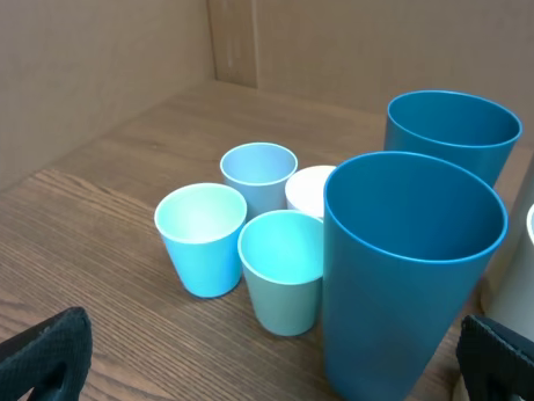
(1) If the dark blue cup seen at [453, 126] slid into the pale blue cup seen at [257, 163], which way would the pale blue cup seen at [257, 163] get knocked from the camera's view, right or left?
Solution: left
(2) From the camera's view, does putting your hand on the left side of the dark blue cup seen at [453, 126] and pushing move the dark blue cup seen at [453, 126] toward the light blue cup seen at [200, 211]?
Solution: no
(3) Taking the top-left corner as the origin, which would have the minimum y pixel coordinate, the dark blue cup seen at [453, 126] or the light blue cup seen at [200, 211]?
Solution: the dark blue cup
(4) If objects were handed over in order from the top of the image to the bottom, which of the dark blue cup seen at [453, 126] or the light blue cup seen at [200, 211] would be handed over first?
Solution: the dark blue cup
